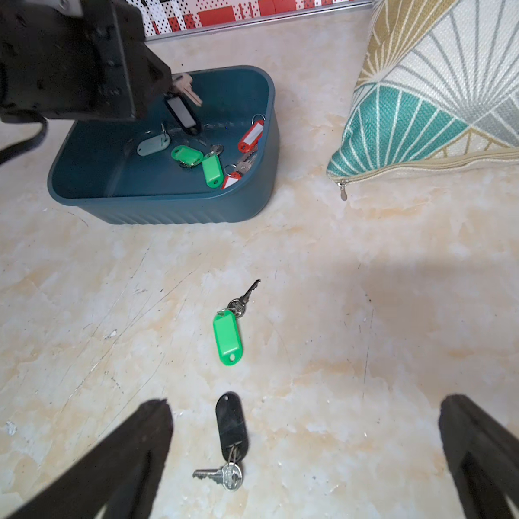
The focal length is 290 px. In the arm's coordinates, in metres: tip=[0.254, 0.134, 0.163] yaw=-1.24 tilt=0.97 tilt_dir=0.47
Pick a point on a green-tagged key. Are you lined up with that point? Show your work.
Green-tagged key: at (228, 336)
Going straight down, the gripper lands at: (342, 422)
Gap right in the picture ≈ -0.101 m
Gap up in the picture ≈ 0.065 m
Picture right, in the arm's axes = (cos(yaw), sin(yaw)) = (cos(-1.24), sin(-1.24)) = (0.325, -0.946)
Picture up, in the arm's axes = (-sin(yaw), cos(yaw)) = (0.946, 0.325)
Move = gap right × picture right + gap up × picture up = -0.101 × (0.325, -0.946) + 0.065 × (0.946, 0.325) = (0.029, 0.117) m
Goal = tip + move = (0.254, 0.134) + (0.029, 0.117) = (0.283, 0.251) m
Length of the move = √(0.029² + 0.117²) = 0.121 m
Lined up (within 0.02 m)? 0.121 ≥ 0.02, so no
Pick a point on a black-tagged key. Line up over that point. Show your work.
Black-tagged key: at (181, 112)
Going straight down, the gripper lands at: (342, 422)
Gap right in the picture ≈ -0.155 m
Gap up in the picture ≈ 0.282 m
Picture right, in the arm's axes = (cos(yaw), sin(yaw)) = (cos(-1.24), sin(-1.24)) = (0.325, -0.946)
Picture up, in the arm's axes = (-sin(yaw), cos(yaw)) = (0.946, 0.325)
Move = gap right × picture right + gap up × picture up = -0.155 × (0.325, -0.946) + 0.282 × (0.946, 0.325) = (0.216, 0.238) m
Goal = tip + move = (0.254, 0.134) + (0.216, 0.238) = (0.470, 0.372) m
Length of the move = √(0.216² + 0.238²) = 0.321 m
Lined up before the move (within 0.02 m)? 0.321 ≥ 0.02, so no
